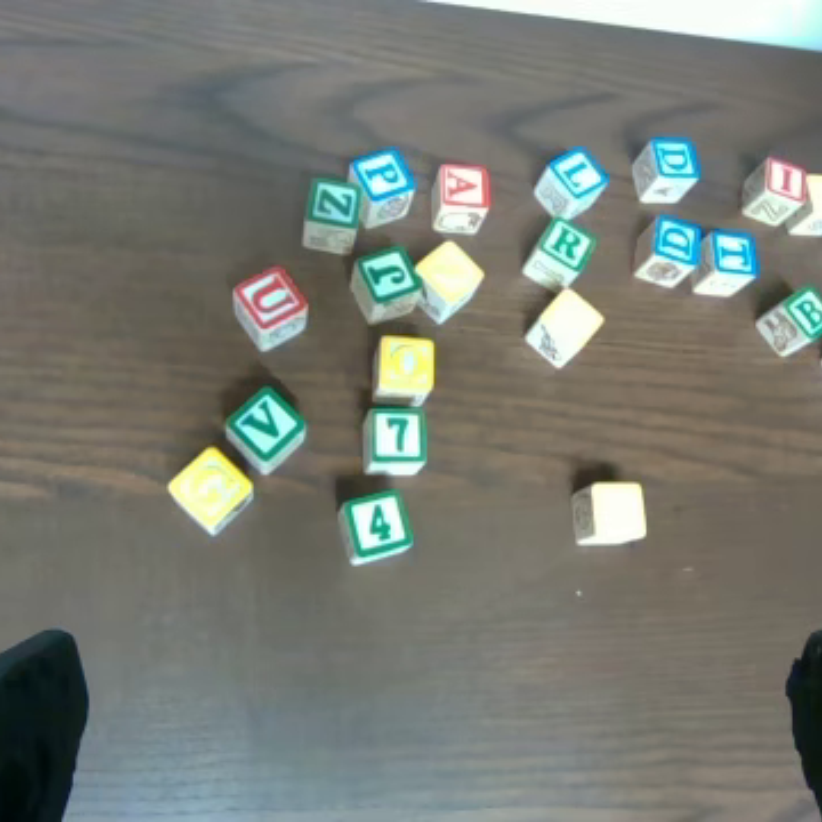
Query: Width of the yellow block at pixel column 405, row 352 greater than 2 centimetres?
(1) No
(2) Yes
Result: (2) Yes
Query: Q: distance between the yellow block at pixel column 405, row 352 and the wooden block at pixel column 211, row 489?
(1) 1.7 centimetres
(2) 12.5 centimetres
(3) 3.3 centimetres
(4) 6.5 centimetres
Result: (2) 12.5 centimetres
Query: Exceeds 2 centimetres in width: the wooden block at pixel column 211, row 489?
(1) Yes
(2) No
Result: (1) Yes
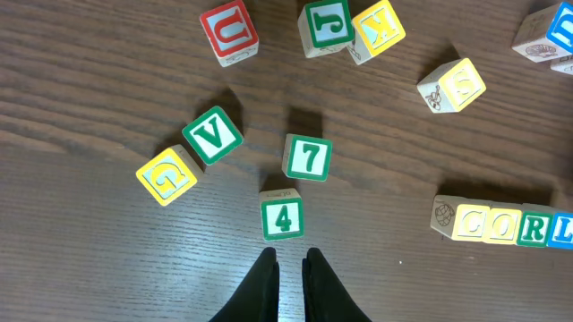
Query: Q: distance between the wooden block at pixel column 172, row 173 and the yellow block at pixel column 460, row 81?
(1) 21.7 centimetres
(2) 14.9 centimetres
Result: (1) 21.7 centimetres
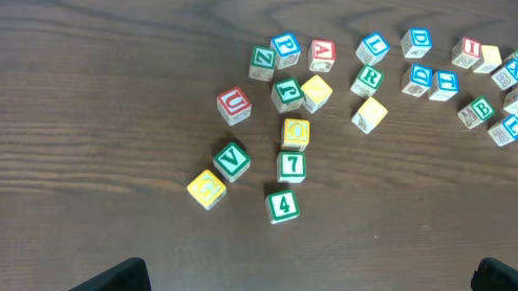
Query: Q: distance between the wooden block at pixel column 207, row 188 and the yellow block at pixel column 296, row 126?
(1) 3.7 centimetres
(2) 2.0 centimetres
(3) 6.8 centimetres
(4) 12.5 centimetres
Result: (4) 12.5 centimetres
